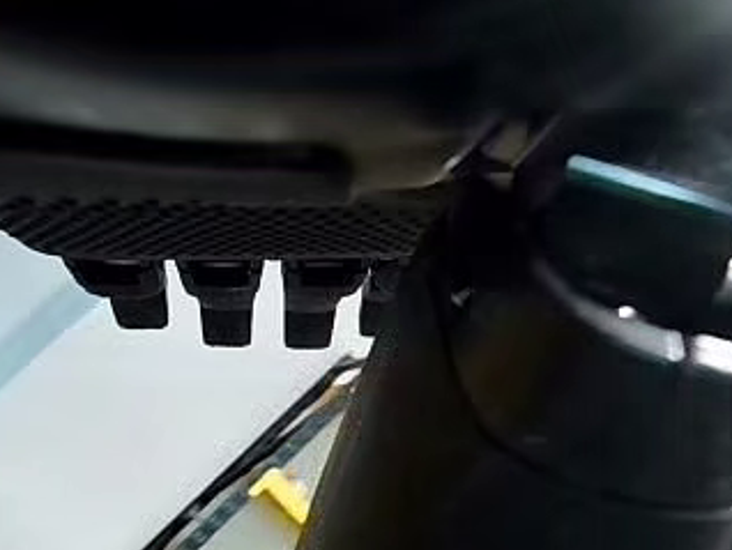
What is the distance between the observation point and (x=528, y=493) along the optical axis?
6.1 centimetres

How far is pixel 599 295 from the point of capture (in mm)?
60

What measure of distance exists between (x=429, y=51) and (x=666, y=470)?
3.9 cm

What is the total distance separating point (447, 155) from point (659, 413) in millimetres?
27

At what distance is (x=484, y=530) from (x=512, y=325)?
0.019 metres

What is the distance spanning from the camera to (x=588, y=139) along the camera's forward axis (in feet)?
0.195

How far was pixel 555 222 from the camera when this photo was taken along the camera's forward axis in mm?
59

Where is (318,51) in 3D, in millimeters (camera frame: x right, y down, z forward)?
(-4, -15, 53)

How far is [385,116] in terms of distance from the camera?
5.7 cm

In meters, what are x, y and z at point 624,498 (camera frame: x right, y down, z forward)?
(0.022, 0.019, 0.061)

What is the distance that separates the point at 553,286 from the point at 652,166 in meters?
0.012

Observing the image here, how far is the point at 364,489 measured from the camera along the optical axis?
69mm

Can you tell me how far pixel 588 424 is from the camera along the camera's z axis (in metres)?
0.059

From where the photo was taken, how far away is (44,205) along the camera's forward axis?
72 mm

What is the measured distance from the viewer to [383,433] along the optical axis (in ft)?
0.220

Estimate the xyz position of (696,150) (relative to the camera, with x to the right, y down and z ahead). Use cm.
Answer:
(2.5, -0.9, 5.9)
